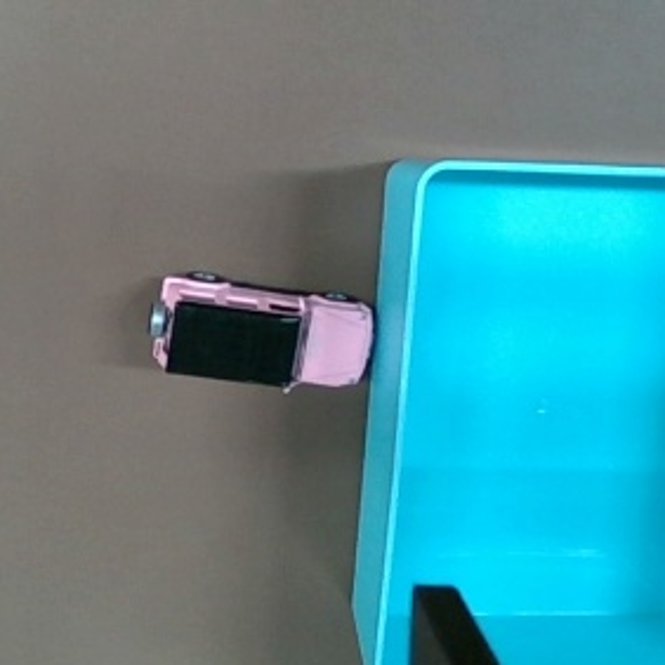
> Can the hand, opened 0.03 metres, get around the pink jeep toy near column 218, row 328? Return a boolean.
False
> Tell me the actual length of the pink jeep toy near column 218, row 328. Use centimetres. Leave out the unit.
12.8
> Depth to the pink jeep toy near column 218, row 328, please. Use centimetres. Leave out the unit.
50.8
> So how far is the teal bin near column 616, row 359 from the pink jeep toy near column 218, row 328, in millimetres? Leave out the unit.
260
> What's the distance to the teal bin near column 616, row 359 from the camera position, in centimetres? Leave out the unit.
57.1
